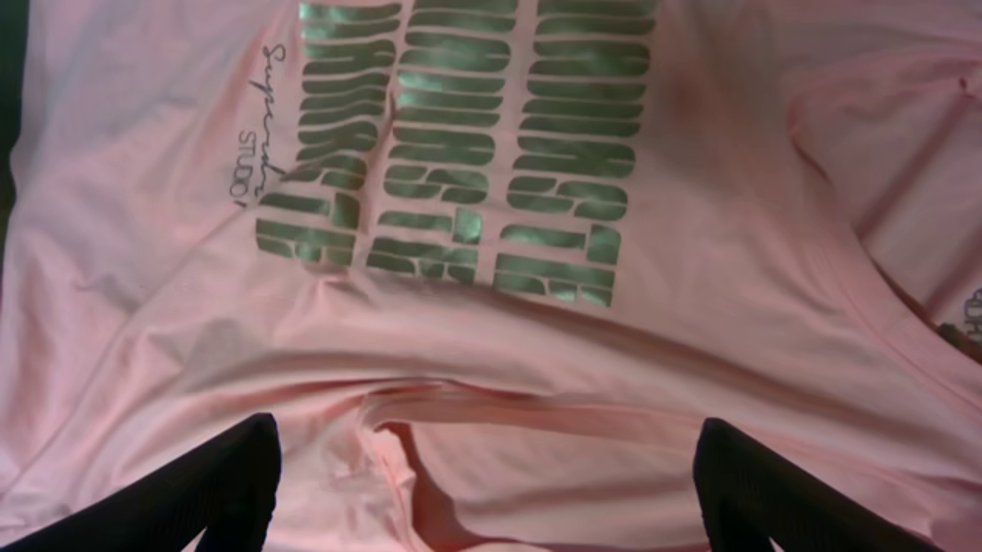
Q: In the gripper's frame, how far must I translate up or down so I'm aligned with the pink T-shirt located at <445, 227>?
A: down 0.8 inches
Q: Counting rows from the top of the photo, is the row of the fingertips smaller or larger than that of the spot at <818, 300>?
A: larger
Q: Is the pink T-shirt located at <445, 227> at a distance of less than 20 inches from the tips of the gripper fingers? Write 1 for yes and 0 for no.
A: 1
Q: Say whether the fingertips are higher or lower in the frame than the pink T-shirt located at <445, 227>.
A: lower
